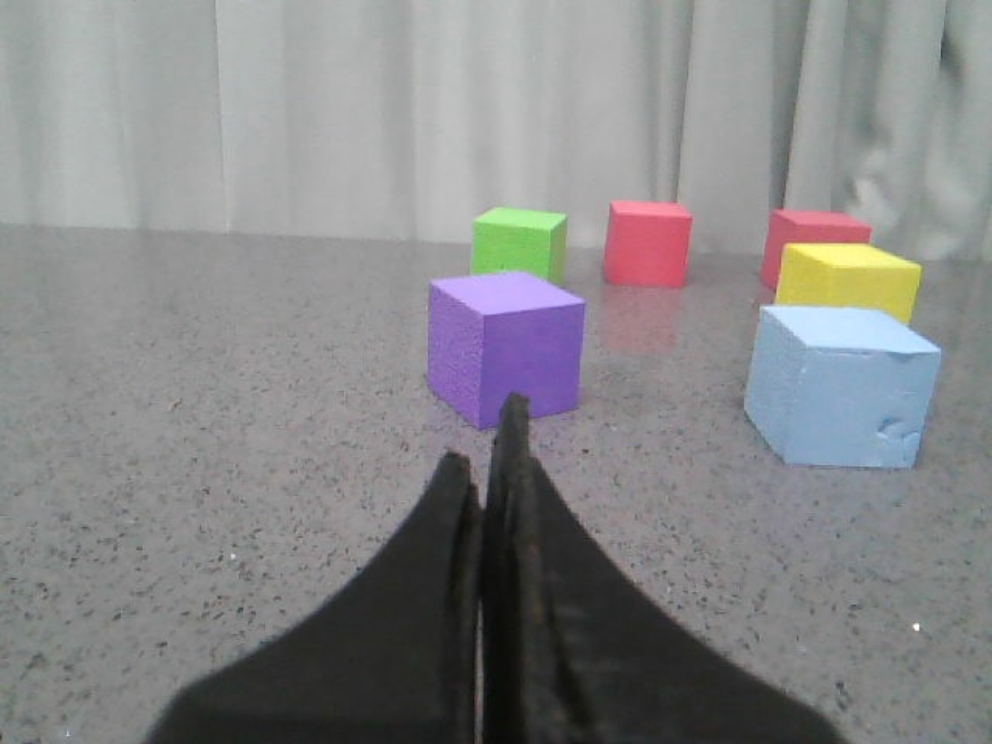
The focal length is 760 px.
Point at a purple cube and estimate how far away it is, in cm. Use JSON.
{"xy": [504, 332], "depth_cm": 36.1}
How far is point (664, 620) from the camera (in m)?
0.071
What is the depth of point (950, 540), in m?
0.303
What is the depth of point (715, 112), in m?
0.720
